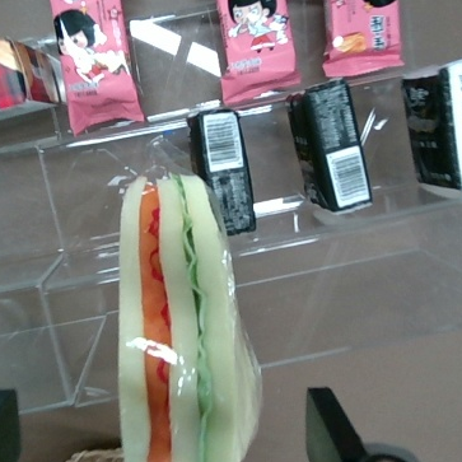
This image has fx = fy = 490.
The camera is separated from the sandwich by 21 centimeters.
